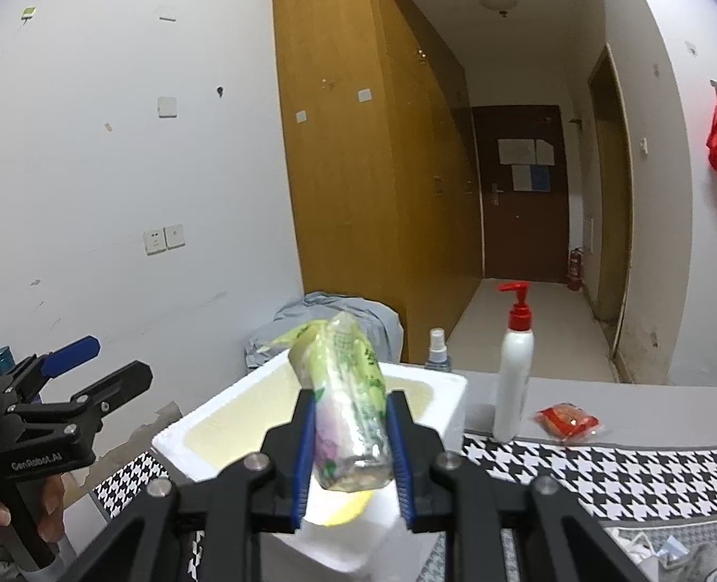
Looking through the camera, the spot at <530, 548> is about 50 millimeters away.
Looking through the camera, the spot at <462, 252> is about 2632 millimeters away.
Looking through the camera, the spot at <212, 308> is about 1269 millimeters away.
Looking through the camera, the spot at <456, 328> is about 2517 millimeters away.
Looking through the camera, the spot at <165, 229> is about 1054 millimeters away.
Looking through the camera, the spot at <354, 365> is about 127 millimeters away.
